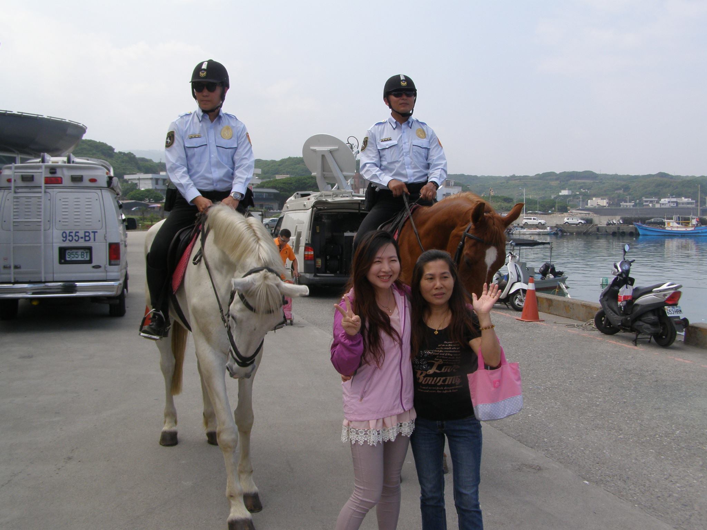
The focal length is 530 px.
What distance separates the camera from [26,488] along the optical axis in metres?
3.79

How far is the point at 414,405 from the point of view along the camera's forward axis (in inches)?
111

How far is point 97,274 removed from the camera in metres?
9.93

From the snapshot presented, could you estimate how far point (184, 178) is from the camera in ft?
14.4

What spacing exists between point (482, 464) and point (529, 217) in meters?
71.0

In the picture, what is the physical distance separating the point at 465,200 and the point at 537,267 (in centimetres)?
2154

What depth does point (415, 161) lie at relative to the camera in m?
5.14

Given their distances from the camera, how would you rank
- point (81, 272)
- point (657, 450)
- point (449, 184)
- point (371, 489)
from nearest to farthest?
1. point (371, 489)
2. point (657, 450)
3. point (81, 272)
4. point (449, 184)

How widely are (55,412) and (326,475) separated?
307 centimetres

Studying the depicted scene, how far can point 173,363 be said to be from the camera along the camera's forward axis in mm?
4980

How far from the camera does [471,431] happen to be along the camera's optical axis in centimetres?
274

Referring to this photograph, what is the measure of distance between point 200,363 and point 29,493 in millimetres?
1485

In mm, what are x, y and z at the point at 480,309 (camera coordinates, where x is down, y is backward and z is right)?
(227, -2715, 651)

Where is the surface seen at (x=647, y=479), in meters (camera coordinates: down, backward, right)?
(1.62, -4.01, 2.22)

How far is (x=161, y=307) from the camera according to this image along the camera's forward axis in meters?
4.66

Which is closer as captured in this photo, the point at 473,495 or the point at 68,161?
the point at 473,495

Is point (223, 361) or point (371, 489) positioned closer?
point (371, 489)

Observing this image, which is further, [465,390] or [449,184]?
[449,184]

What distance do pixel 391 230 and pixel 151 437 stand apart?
2894mm

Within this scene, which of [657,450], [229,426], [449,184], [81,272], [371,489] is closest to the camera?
[371,489]

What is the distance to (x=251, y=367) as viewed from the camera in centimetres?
327

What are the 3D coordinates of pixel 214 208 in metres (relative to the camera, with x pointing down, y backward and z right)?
(-0.41, -3.86, -1.01)

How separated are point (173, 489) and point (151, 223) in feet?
188
